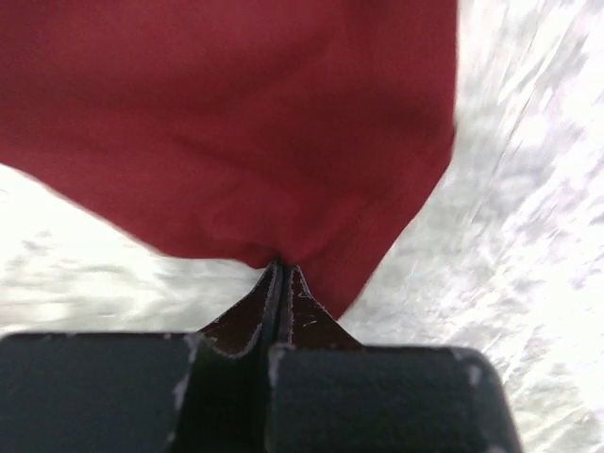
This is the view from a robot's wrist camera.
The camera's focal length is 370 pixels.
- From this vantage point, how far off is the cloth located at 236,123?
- Around 13.6 centimeters.
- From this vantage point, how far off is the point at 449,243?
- Around 17.7 centimeters.
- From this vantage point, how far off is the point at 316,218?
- Around 15.7 centimeters.
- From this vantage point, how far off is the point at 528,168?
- Around 16.9 centimeters.
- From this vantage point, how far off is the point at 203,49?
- Around 12.0 centimeters.
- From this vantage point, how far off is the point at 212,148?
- Around 13.8 centimeters.
